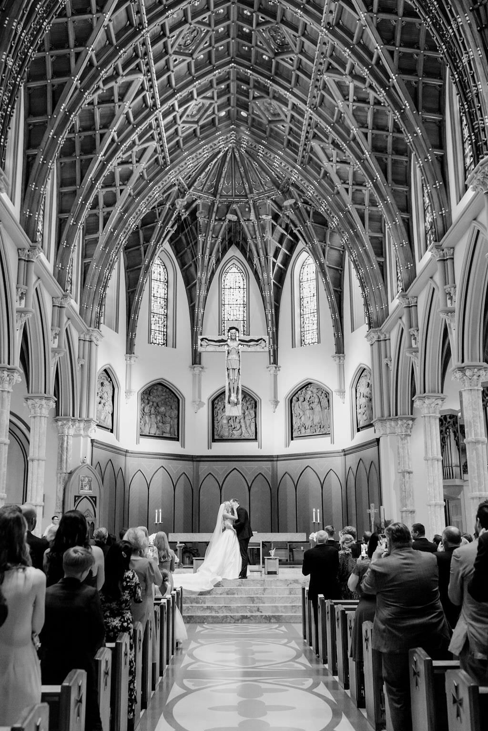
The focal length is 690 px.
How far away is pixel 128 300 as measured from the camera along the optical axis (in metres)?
26.6

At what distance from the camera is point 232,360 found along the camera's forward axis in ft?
81.5

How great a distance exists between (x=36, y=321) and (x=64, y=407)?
3640 millimetres

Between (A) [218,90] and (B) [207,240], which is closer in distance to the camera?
(A) [218,90]

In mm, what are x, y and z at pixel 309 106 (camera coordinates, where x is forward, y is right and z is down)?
(19594, 1842, -7333)

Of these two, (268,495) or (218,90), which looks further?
(268,495)

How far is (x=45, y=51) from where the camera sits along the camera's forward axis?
51.1ft

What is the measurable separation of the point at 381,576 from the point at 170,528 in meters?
21.0

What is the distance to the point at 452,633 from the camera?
18.1 ft

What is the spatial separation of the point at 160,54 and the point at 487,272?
35.1 feet

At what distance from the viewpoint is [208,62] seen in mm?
20328

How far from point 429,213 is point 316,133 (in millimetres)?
6139

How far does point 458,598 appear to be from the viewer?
5027mm

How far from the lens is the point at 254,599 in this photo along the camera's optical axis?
51.1 ft

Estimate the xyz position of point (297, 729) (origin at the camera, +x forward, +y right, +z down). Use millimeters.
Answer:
(6672, 512, 3517)

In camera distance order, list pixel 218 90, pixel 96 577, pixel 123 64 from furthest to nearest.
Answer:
pixel 218 90 > pixel 123 64 > pixel 96 577

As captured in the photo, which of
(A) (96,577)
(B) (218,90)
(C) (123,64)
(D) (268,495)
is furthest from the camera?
(D) (268,495)

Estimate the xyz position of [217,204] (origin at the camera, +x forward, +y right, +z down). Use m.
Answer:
(26.41, -1.03, -6.16)

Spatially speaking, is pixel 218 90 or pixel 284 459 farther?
pixel 284 459

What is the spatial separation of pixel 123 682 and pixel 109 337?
19442 mm

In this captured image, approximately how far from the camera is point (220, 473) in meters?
27.1

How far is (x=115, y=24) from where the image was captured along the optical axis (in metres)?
16.6

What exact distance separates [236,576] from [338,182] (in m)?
12.1
